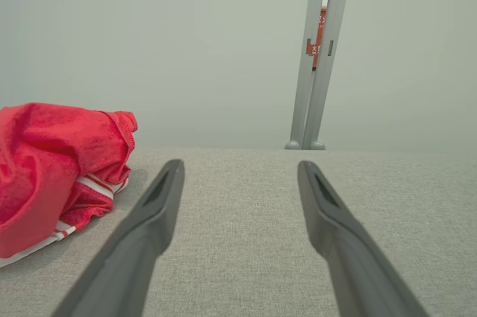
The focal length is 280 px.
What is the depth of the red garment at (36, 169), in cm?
25.3
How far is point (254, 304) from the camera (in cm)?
21.5
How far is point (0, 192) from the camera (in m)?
0.21
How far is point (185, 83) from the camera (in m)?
0.68
